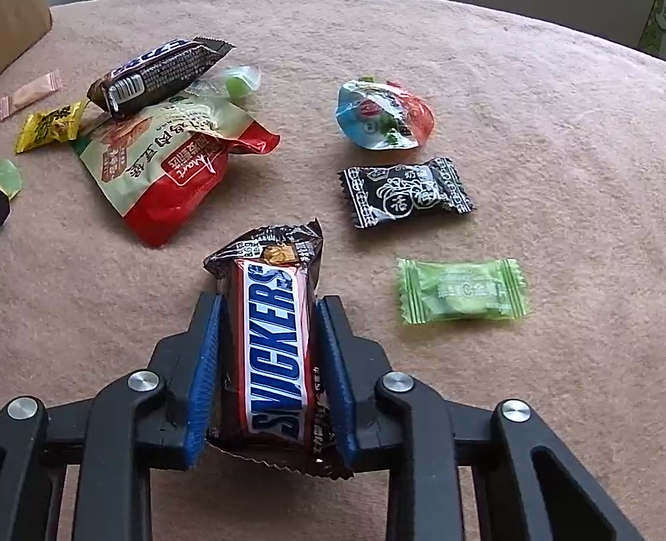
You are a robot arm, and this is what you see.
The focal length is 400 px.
| camera depth of point [297, 273] | 119 millimetres. |
| point [502, 329] ↔ point [244, 215] distance | 104 millimetres. |
| the pink counter near [556, 105] vs point [401, 131] closest | Point [401, 131]. |
| more remote of point [277, 260] and point [286, 507] | Point [277, 260]. |
| 3D distance between the pink counter near [556, 105] and point [401, 131] | 112 millimetres. |
| point [308, 74] to point [244, 215] depth separation | 42 millimetres. |
| point [502, 329] depth value | 129 millimetres. |
